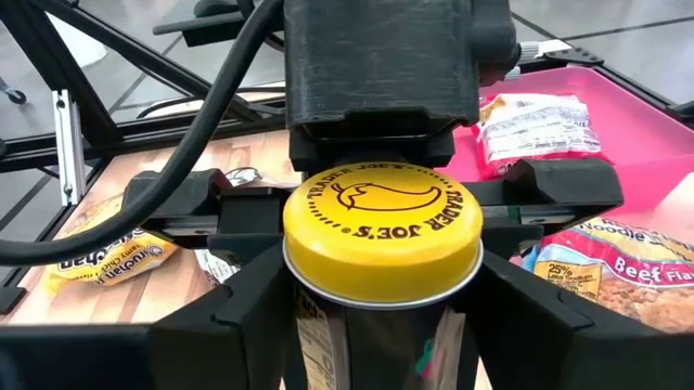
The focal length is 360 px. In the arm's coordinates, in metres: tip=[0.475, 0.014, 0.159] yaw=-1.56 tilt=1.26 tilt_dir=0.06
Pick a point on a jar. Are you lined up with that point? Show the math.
Jar: pixel (382, 232)
Where the gripper would land if lowered straight down: (382, 256)
Gap right in the image ~ 0.001 m
Gap up in the image ~ -0.021 m (as if seen from straight overhead; perspective puts the point's pixel above the landing spot)
Image right, in the arm's axes = (cos(yaw), sin(yaw)) = (cos(-1.56), sin(-1.56)) = (0.011, -1.000)
Image up, in the arm's axes = (-sin(yaw), cos(yaw)) = (1.000, 0.011)
Move = gap right * image right + gap up * image up = 0.001 * (0.011, -1.000) + (-0.021) * (1.000, 0.011) = (-0.021, -0.001) m
Target = tip + move = (0.475, 0.014) + (-0.021, -0.001) = (0.454, 0.013) m
Distance to move = sqrt((-0.021)**2 + (-0.001)**2) = 0.021 m
Lined up (within 0.02 m)? 0.021 >= 0.02, so no
